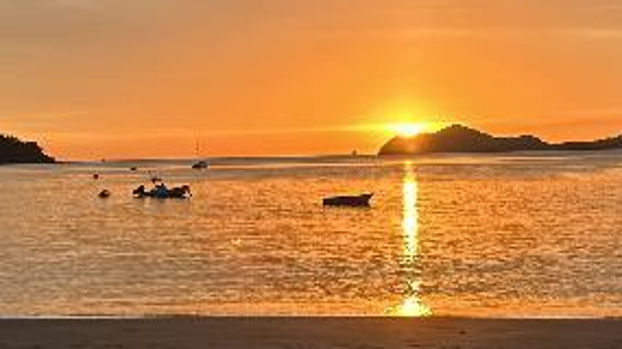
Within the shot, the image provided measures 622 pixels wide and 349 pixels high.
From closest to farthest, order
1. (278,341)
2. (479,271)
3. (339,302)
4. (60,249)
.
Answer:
(278,341) → (339,302) → (479,271) → (60,249)

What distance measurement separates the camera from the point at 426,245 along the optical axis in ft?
223

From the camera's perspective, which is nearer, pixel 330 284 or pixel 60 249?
pixel 330 284

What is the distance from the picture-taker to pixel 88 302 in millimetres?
41249

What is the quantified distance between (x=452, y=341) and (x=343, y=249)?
4320 cm

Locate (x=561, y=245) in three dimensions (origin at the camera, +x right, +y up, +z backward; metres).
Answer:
(13.88, -3.92, -65.03)

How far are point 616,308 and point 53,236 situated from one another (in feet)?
164

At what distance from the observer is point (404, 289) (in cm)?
4553

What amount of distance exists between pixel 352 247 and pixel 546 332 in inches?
1683

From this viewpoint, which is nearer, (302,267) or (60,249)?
(302,267)

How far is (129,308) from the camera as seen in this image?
127ft

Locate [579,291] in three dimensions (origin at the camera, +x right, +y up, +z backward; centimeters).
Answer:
(989, -430, -4332)

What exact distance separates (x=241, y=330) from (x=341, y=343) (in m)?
3.57

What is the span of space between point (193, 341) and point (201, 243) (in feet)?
156

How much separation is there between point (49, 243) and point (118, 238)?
16.3ft

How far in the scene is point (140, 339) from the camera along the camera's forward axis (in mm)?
24313

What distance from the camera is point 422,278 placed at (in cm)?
4990

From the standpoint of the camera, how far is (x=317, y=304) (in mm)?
39945

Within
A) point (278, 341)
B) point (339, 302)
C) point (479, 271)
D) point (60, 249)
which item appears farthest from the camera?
point (60, 249)

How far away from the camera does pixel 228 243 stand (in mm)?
70959

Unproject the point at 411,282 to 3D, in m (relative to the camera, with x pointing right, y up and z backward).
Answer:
(4.11, -4.42, -48.15)

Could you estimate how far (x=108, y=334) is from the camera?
83.4 ft
